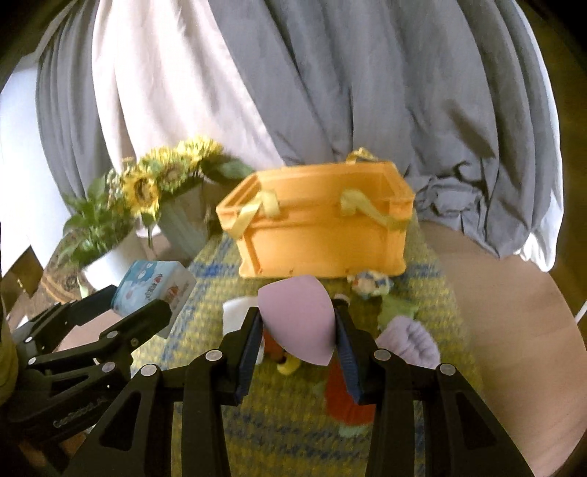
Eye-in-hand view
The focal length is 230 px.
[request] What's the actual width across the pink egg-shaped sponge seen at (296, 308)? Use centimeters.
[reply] 3.3
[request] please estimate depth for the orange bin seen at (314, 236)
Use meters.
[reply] 0.333
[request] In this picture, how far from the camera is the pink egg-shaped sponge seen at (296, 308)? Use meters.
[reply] 0.104
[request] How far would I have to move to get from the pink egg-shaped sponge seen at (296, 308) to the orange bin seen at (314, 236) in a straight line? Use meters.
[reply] 0.236
